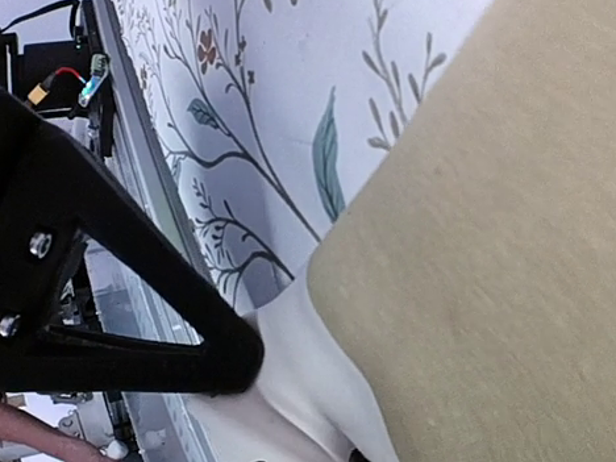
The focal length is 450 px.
<question>What's the depth to point (7, 130)? [centimeters] Number only.</question>
<answer>7.4</answer>
<question>Give the depth of point (96, 33) relative to the camera. [centimeters] Number only.</question>
<answer>32.3</answer>
<question>I'd like to know the distance between point (246, 141) and point (348, 91). [centimeters] Number only.</question>
<answer>4.6</answer>
